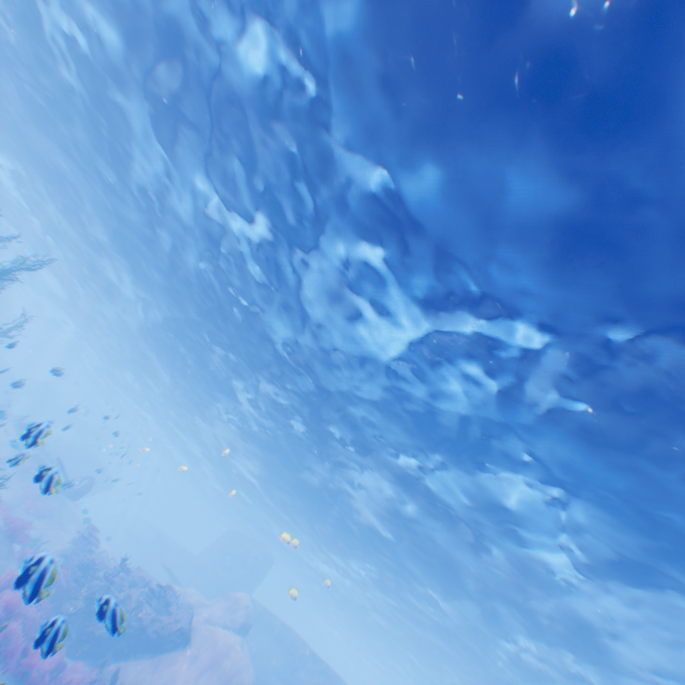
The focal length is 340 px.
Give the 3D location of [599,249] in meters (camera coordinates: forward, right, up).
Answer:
(7.19, 5.40, 1.94)

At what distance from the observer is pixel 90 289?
95.6 feet

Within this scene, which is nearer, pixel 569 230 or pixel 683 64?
pixel 683 64

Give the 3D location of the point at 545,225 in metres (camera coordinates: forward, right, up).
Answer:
(7.52, 4.45, 2.57)

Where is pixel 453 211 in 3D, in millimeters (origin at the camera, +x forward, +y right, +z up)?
(8477, 2742, 3245)

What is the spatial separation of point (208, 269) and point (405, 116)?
38.7ft

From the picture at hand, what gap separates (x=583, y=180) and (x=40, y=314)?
64.5 meters

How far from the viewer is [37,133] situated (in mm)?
18953

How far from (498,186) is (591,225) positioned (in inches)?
80.5

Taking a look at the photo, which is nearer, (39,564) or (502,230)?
(39,564)

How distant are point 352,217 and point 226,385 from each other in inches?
664

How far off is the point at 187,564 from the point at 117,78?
4136cm

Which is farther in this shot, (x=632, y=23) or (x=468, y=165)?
(x=468, y=165)

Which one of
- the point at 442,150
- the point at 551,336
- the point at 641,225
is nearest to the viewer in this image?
the point at 641,225

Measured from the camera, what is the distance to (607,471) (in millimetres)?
9992

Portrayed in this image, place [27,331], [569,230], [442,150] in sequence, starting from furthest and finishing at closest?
[27,331] → [442,150] → [569,230]

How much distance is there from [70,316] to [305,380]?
1457 inches

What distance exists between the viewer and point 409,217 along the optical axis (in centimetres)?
922

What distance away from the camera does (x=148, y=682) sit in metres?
13.5

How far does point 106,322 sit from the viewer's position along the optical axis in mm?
31891

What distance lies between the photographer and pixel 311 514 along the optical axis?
2795cm

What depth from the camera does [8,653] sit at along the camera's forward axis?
9305mm

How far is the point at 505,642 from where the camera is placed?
20.2 m
